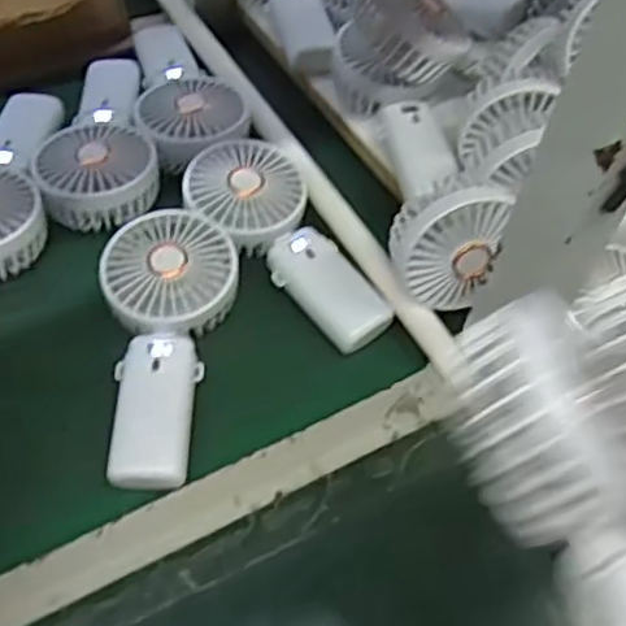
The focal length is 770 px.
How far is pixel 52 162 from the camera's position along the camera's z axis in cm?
54.7

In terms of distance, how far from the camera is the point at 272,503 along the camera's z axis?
443 mm

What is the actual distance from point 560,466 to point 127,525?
0.870 feet

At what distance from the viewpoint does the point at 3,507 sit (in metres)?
0.451

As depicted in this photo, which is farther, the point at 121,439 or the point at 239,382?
the point at 239,382

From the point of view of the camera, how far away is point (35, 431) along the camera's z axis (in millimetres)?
477

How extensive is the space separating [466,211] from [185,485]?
23.3 cm

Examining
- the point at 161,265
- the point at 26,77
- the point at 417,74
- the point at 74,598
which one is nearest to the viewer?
the point at 74,598

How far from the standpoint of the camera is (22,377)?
481mm

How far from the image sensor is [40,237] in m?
0.530

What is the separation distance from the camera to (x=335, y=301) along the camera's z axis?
0.514 meters

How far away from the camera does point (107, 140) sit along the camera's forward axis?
1.816 ft

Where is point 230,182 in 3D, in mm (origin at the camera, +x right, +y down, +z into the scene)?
(-59, -93, 543)

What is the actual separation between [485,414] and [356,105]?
39.0cm

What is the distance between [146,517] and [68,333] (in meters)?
0.147

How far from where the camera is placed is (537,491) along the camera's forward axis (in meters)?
0.256

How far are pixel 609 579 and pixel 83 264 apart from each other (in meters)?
0.412

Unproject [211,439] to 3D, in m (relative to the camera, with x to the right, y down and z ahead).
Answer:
(-0.073, 0.090, 0.547)

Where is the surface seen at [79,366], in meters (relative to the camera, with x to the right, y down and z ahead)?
(-0.155, 0.036, 0.508)

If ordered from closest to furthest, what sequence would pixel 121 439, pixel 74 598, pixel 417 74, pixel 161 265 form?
1. pixel 74 598
2. pixel 121 439
3. pixel 161 265
4. pixel 417 74

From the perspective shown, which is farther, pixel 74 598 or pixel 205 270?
pixel 205 270

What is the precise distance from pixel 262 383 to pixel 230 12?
351 mm

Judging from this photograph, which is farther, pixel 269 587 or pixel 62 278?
pixel 62 278
